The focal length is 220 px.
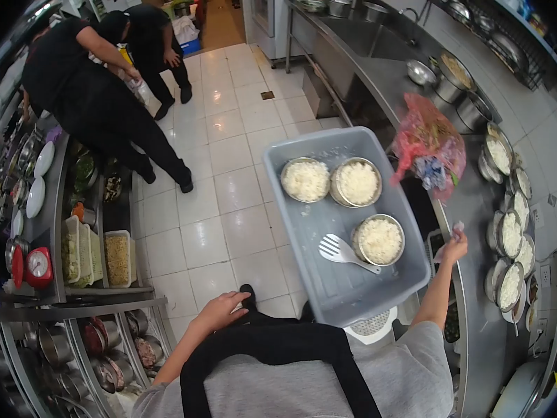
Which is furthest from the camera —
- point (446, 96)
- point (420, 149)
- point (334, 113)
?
point (334, 113)

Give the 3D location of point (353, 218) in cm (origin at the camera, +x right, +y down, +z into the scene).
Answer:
(28.7, 3.3, 78.8)

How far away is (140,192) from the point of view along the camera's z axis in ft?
4.48

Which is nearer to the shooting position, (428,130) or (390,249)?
(428,130)

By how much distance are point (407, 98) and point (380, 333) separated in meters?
0.99

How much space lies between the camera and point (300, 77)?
1699 mm

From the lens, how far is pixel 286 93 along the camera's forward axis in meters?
1.69

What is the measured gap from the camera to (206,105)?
1.63 m

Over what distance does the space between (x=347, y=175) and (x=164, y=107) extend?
1696 millimetres

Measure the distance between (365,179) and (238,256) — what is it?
0.90 metres

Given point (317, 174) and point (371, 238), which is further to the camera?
point (317, 174)

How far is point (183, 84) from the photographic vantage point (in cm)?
158.1

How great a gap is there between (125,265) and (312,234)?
44.42 inches

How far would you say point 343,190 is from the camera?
69.8 cm

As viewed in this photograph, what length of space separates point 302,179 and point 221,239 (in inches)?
31.00

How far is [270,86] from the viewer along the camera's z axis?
5.601 ft

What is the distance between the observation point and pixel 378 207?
75.9 centimetres

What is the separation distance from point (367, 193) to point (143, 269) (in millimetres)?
1369

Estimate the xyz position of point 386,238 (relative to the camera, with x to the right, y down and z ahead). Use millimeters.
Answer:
(354, 93, 634)

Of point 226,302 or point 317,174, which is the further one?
point 317,174

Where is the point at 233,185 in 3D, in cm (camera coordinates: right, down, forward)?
(-30.1, -15.4, 139.9)

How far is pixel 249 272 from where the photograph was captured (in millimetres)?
1261

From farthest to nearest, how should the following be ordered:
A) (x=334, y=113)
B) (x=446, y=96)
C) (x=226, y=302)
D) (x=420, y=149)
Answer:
(x=334, y=113) → (x=446, y=96) → (x=420, y=149) → (x=226, y=302)
